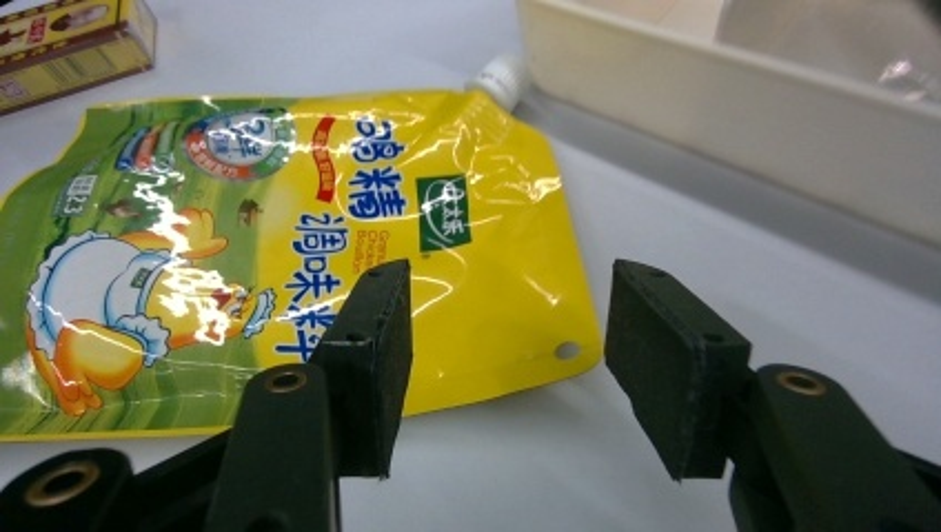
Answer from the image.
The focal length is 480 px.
Cutting a strip off one side of this photo to lose the white cap at (500,80) but keep the yellow packet at (194,238), which side should I cut, right or left? Right
After a 180-degree roll of the camera about its lens axis, is the white cap at (500,80) pictured to the right or left of the yellow packet at (194,238)? Left
